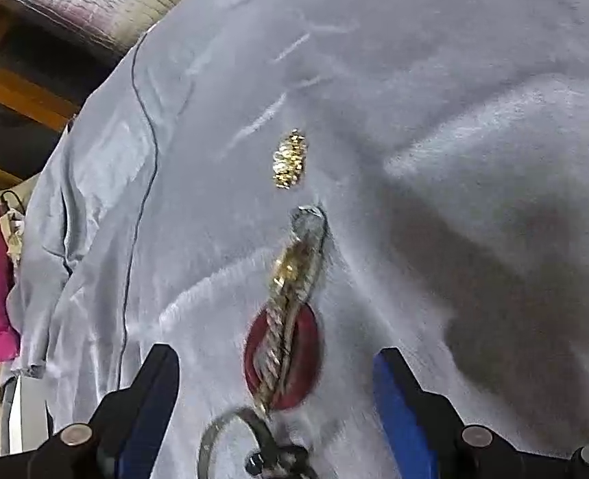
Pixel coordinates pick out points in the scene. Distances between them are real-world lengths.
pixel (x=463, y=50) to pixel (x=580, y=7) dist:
0.068 m
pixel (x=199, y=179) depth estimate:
0.364 m
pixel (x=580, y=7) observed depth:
0.142 m
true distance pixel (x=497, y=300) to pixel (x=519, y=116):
0.077 m
